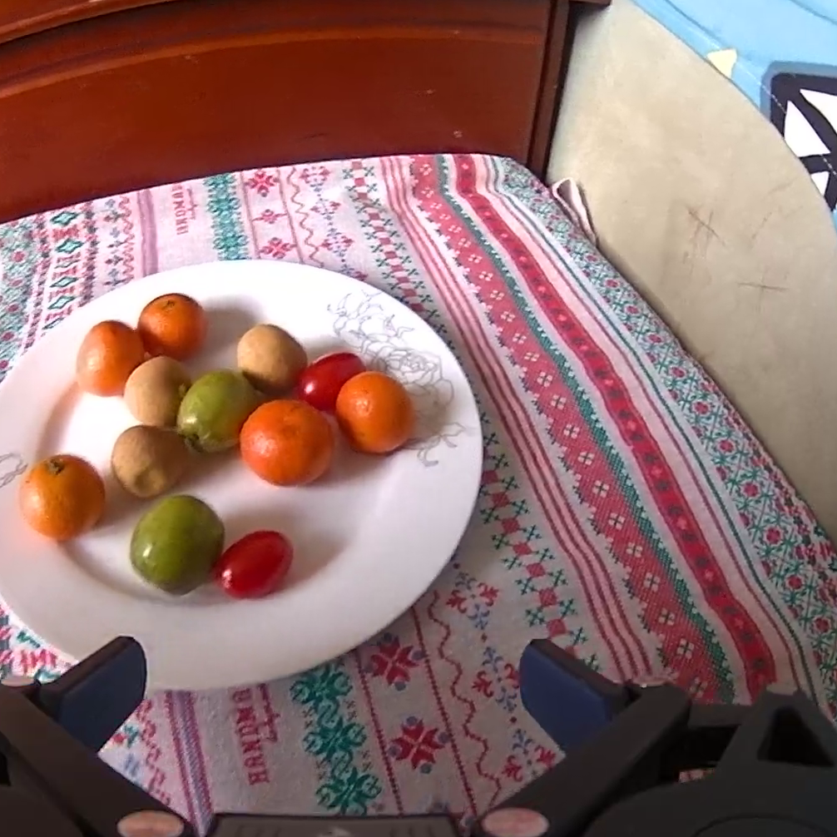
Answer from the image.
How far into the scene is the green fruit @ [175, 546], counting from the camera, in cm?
18.9
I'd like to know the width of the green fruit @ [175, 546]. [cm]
2.8
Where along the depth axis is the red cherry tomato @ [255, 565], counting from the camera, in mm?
196
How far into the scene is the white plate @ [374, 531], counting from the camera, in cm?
21.7
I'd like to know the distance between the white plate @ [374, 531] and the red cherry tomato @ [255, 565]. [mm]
46
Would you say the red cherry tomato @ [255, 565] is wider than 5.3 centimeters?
no
